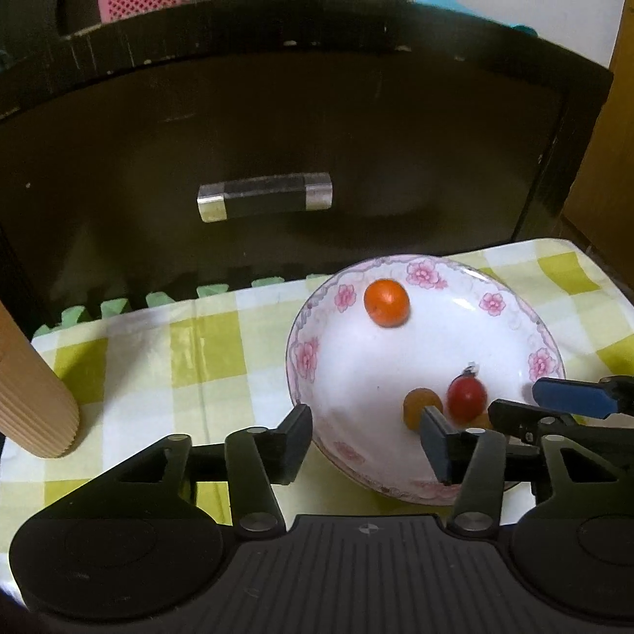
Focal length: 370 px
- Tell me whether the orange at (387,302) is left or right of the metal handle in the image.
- Right.
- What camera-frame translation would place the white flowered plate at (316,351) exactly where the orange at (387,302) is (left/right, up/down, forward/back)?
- 46 mm right; 32 mm up; 14 mm forward.
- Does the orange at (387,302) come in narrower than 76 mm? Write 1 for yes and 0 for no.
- 1
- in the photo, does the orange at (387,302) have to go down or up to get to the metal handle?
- Up.
